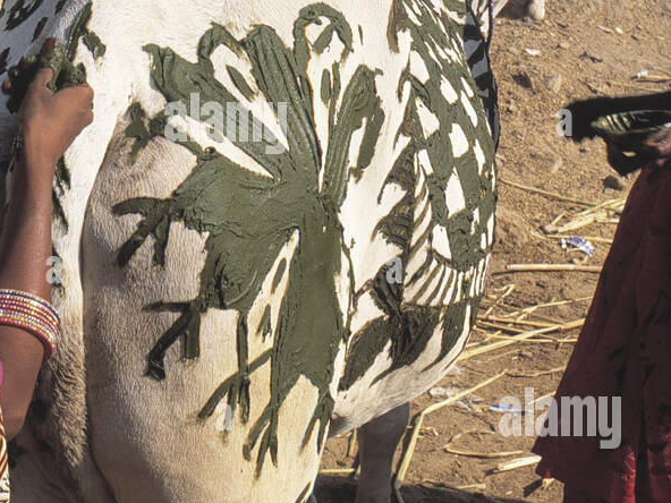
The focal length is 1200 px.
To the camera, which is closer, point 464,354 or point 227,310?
point 227,310

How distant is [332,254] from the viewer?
2165mm

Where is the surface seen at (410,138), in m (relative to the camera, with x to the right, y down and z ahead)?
(0.15, -0.23, 2.45)

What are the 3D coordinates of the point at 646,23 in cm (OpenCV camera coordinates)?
(213, -157, 837)

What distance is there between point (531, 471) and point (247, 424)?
8.40 ft

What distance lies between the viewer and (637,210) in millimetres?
3434

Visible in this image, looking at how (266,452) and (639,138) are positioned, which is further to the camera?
(639,138)

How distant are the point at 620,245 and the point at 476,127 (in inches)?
34.4

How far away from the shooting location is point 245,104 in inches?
79.8

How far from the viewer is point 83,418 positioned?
6.46 ft

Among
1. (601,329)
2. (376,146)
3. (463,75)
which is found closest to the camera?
(376,146)

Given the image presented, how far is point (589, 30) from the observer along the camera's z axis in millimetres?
8045

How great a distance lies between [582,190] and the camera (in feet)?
21.4

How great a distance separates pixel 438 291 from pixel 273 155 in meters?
0.71

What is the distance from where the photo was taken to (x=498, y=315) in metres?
5.35

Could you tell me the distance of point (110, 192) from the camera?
1894 millimetres

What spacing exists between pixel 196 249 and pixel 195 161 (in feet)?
0.48

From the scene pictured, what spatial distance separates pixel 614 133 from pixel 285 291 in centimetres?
116

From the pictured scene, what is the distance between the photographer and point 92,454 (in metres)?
2.00

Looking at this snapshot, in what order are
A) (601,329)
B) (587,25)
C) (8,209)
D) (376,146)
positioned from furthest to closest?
(587,25) > (601,329) > (376,146) > (8,209)

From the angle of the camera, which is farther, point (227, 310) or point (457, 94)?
point (457, 94)

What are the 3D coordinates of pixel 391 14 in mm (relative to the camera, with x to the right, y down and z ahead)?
(116, -493, 2480)

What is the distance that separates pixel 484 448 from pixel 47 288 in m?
2.94
